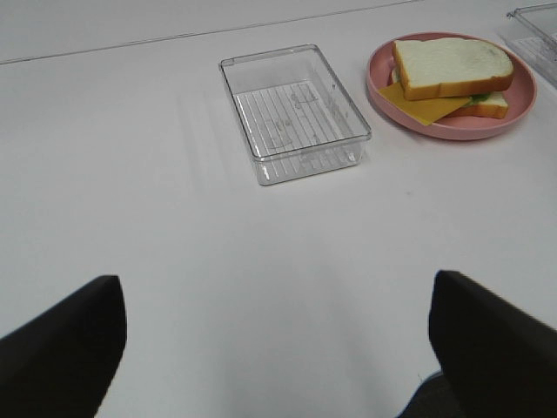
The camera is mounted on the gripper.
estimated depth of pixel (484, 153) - 51 centimetres
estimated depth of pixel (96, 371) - 10 centimetres
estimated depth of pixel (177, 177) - 49 centimetres
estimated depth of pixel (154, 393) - 34 centimetres
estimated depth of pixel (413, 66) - 53 centimetres
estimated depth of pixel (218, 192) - 47 centimetres
